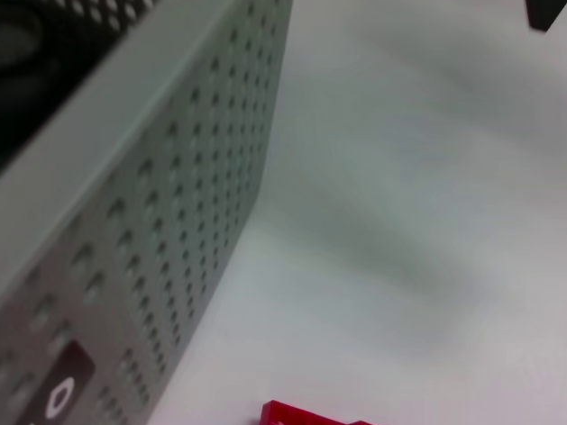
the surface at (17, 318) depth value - 7.6 cm
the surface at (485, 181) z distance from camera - 27.4 cm
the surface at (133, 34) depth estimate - 7.8 cm
